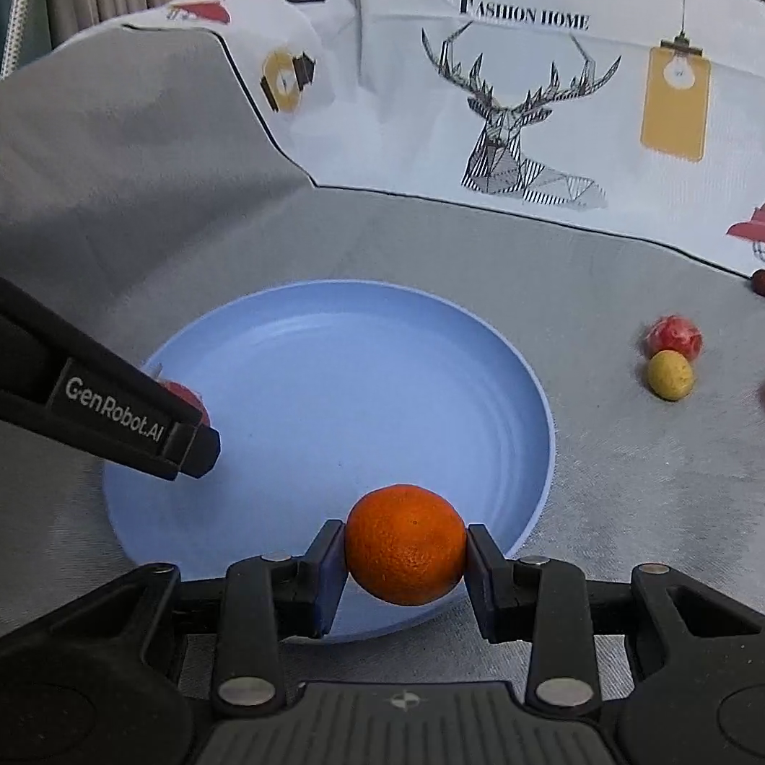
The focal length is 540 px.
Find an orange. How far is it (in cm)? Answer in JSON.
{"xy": [405, 543], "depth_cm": 12.5}
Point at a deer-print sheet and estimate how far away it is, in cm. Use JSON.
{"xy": [719, 125], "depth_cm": 37.7}
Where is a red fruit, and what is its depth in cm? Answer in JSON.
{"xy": [678, 334], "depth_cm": 28.1}
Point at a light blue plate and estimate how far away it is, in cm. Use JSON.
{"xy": [333, 390], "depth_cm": 26.5}
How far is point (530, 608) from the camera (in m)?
0.095
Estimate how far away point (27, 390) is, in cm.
7.1
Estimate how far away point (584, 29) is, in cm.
39.4
